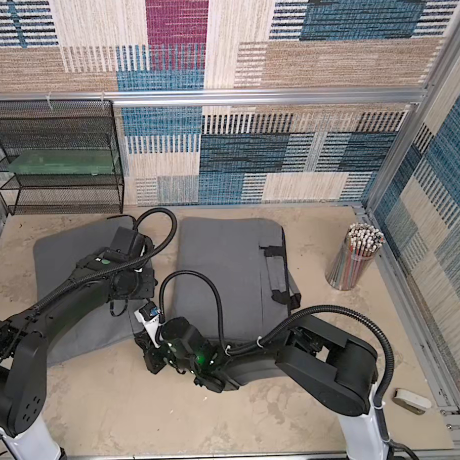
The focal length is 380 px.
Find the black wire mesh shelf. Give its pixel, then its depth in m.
(46, 156), 0.996 m
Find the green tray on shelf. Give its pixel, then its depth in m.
(65, 163), 0.951 m
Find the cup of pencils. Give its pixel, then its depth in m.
(362, 242), 0.900 m
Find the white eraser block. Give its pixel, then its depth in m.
(415, 403), 0.817 m
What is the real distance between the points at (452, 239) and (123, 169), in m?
0.871
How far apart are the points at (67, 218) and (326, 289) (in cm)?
79.6
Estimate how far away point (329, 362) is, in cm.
54.3
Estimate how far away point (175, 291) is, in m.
1.017
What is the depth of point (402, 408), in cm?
84.0
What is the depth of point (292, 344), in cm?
56.3
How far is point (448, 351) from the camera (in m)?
0.941
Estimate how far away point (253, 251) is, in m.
1.072
